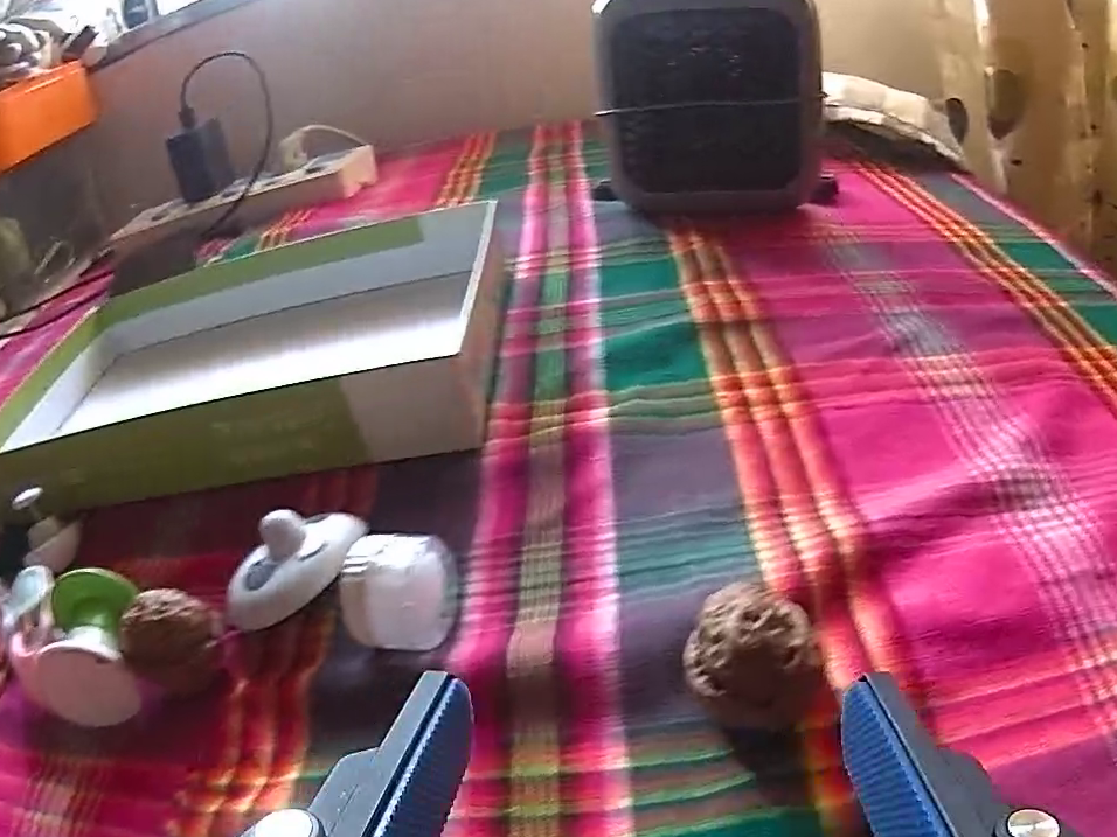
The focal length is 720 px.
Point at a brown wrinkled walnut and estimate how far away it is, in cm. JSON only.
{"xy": [749, 660], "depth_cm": 13.3}
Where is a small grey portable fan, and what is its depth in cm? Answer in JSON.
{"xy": [710, 64], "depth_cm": 30.6}
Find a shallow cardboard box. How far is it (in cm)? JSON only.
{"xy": [340, 349], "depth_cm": 28.5}
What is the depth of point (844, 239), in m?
0.332
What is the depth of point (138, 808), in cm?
13.2
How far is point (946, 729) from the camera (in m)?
0.140
